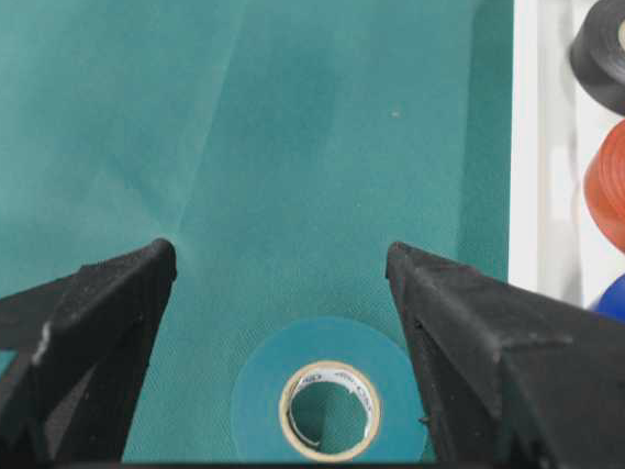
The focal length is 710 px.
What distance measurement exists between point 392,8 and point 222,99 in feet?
0.35

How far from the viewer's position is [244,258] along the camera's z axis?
307 mm

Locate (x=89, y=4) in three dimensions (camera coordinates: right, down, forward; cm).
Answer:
(-11.8, -12.2, 37.5)

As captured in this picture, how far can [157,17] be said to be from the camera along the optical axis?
0.37 metres

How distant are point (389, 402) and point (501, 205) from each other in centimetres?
11.1

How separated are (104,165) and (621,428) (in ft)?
0.94

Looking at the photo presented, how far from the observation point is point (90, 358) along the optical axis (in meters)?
0.10

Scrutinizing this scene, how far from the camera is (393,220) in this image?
1.043ft

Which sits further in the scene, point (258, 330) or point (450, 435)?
point (258, 330)

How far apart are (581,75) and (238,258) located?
0.630ft

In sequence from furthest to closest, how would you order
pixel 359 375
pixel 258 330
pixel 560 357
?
pixel 258 330, pixel 359 375, pixel 560 357

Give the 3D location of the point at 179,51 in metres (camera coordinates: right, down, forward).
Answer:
(-0.068, -0.093, 0.362)

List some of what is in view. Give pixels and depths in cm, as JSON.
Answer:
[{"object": "teal tape", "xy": [328, 404], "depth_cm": 27.7}, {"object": "black roll", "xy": [617, 47], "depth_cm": 34.5}]

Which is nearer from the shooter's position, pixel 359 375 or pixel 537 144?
pixel 359 375

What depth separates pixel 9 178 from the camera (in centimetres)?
32.2

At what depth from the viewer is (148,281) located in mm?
132

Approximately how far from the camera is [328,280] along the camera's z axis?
0.994 feet

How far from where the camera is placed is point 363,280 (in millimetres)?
303
